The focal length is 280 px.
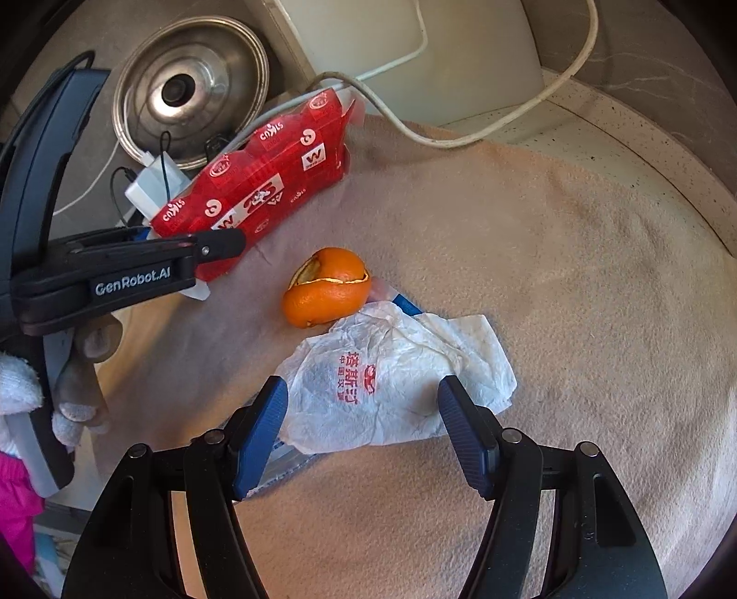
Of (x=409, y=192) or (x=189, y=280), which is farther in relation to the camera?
(x=409, y=192)

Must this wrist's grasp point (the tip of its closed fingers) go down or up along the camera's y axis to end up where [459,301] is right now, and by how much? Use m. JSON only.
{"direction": "up", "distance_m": 0.039}

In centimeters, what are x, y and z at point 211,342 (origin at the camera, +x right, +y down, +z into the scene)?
(-11.4, 2.7, 18.8)

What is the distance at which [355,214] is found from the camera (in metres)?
0.201

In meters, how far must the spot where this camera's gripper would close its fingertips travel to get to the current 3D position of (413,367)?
0.024

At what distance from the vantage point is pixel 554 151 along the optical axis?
19.4cm

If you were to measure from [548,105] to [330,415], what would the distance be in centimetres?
40.8

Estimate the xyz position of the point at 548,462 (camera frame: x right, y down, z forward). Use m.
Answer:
(0.056, 0.047, 0.063)

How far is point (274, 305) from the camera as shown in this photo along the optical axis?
0.185m

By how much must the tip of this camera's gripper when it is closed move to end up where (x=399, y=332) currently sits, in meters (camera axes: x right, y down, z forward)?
(0.016, -0.024, 0.006)

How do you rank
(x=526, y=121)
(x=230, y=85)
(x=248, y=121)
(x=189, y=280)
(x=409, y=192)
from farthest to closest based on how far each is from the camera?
1. (x=248, y=121)
2. (x=230, y=85)
3. (x=526, y=121)
4. (x=409, y=192)
5. (x=189, y=280)

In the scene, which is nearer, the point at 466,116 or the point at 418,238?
the point at 418,238

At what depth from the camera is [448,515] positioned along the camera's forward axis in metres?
0.094

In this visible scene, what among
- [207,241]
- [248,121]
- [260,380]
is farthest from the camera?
[248,121]

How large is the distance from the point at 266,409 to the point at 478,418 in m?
0.072

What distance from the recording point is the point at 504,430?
7.5 cm

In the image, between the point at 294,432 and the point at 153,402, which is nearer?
the point at 294,432

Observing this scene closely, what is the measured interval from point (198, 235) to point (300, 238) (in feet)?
0.307

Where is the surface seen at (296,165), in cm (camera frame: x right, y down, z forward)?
(-4.3, -8.9, 16.0)

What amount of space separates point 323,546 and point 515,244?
19.4 cm

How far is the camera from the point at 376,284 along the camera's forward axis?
0.162m

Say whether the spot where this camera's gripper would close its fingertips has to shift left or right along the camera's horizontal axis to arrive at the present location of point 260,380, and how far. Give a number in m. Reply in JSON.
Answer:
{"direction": "left", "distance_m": 0.064}

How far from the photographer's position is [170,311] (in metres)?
0.224

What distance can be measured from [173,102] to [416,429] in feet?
1.770

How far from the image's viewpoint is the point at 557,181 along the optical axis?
0.150 m

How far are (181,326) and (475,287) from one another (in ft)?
0.748

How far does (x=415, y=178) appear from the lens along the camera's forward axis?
200mm
